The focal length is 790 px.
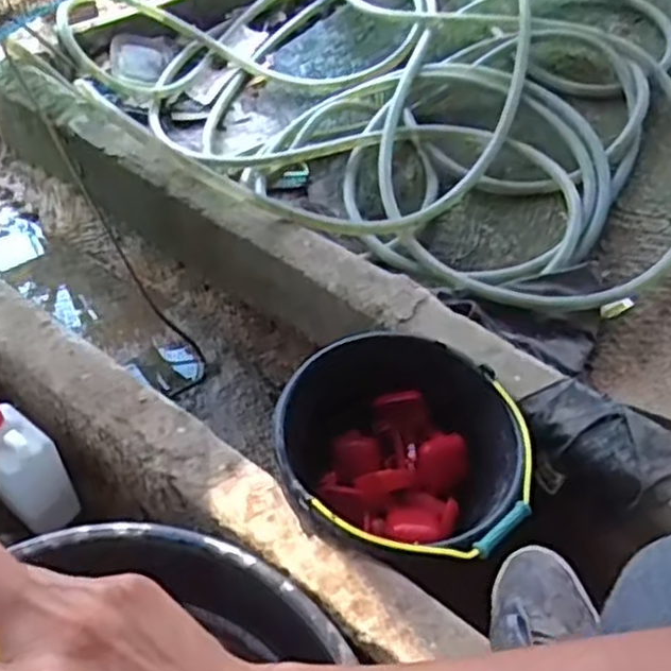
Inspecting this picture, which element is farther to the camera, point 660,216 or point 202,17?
point 202,17

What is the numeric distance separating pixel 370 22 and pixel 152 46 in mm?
456

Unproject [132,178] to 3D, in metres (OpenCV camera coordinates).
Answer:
(-0.314, -0.242, 1.213)

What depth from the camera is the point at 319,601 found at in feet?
2.656

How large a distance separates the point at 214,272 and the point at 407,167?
0.400 m

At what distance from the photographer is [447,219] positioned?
1320 mm

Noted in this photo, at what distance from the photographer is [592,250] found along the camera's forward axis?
1.243 meters

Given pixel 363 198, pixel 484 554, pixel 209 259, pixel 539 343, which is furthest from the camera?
pixel 363 198

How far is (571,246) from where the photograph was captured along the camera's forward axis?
1216mm

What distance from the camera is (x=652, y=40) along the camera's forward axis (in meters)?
1.428

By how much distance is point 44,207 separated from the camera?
141.0cm

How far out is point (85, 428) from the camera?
0.949 m

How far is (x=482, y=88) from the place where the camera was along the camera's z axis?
55.83 inches

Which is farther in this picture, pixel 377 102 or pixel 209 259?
pixel 377 102

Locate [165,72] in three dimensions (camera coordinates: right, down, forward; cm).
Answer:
(-34.8, -53.7, 160.1)

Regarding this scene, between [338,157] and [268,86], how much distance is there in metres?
0.278

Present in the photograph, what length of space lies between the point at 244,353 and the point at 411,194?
406 millimetres

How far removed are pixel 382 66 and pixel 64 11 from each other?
0.600 m

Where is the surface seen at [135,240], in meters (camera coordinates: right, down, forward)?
(-0.337, -0.160, 1.326)

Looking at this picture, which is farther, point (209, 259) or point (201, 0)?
point (201, 0)

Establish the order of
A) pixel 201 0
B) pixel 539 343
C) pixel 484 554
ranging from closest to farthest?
1. pixel 484 554
2. pixel 539 343
3. pixel 201 0

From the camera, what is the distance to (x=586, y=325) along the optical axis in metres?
1.169
